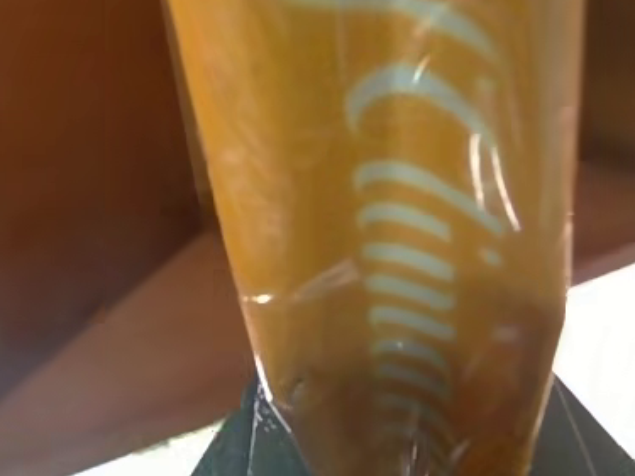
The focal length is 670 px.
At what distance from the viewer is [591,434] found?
69 millimetres

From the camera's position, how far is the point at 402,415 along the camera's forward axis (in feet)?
0.21

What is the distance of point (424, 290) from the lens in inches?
2.37

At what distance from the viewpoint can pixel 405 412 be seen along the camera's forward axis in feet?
0.21

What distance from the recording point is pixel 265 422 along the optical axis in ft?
0.23

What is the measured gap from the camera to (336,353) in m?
0.06

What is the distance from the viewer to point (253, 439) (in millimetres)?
69
